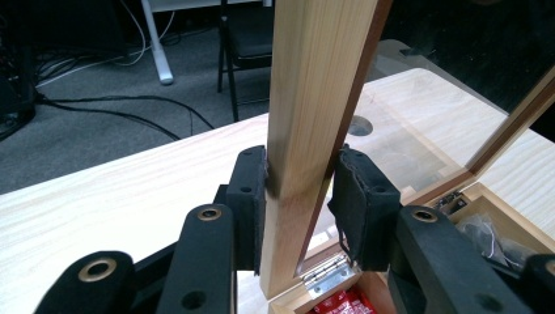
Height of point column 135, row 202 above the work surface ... 0.0 cm
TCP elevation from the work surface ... 18.9 cm
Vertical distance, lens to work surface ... 27.6 cm
